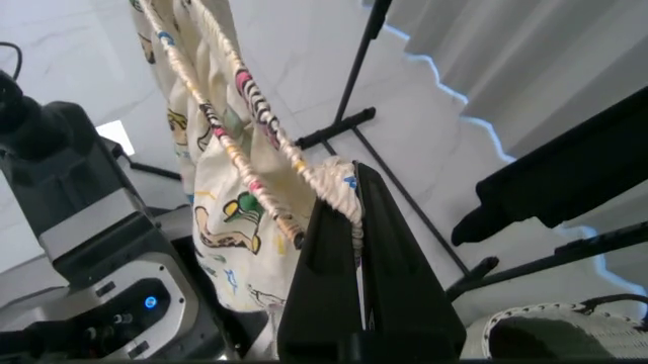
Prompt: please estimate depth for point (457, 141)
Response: approximately 1321 millimeters

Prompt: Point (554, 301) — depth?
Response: approximately 1082 millimeters

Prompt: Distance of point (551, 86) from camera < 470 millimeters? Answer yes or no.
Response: no

